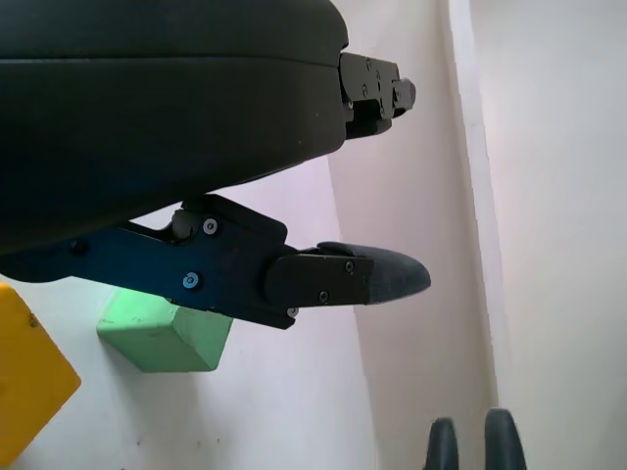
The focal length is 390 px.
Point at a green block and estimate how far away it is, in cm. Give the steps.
Position in the image: (164, 337)
Edges: (101, 320), (220, 354)
Size in pixels = √((220 - 101)² + (354 - 320)²) = 124 px
Real size ≈ 6.1 cm
Distance from the camera = focal length · real size / size in pixels = 390 · 6.1 / 124 = 19.2 cm
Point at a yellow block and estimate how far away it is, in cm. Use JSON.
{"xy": [37, 379], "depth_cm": 11.5}
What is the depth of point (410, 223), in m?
0.555
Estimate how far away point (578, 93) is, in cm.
55.6
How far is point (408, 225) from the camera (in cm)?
55.5
